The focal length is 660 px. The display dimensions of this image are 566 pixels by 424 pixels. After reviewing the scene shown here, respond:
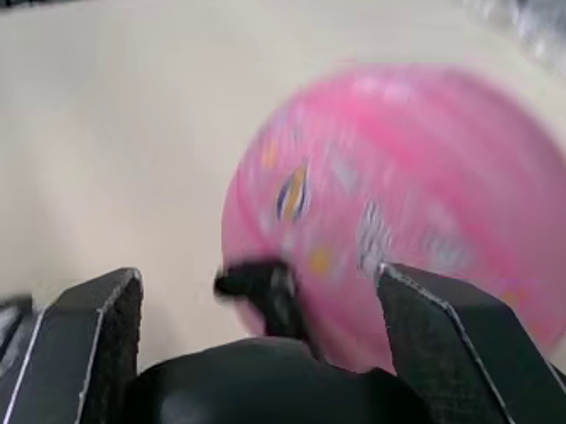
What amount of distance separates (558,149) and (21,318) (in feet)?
0.816

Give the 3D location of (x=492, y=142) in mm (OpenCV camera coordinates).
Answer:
(84, -28, 283)

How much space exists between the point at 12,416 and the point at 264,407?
2.9 cm

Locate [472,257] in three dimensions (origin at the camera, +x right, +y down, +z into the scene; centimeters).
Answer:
(7.2, 1.8, 26.6)

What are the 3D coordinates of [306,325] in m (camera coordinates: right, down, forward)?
(0.009, 0.047, 0.274)

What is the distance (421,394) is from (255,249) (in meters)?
0.207

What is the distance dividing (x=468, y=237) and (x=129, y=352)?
7.97 inches

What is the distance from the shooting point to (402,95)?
0.958 feet

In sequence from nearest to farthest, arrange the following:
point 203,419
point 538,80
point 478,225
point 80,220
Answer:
point 203,419 → point 478,225 → point 80,220 → point 538,80

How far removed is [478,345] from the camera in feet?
0.234

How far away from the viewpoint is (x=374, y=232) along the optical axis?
268 millimetres

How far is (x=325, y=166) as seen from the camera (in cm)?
28.0

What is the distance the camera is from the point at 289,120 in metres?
0.311

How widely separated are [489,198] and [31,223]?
0.322 m

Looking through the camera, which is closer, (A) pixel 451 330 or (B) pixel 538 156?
(A) pixel 451 330

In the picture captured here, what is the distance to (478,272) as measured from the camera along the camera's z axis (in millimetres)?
267

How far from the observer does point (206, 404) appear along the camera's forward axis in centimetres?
7.6

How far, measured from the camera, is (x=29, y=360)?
2.64 inches

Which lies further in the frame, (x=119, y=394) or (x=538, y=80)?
(x=538, y=80)

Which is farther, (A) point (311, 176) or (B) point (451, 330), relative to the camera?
(A) point (311, 176)

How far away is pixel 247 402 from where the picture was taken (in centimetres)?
7.6

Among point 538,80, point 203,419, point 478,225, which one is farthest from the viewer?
point 538,80

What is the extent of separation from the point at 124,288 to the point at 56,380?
0.95 inches
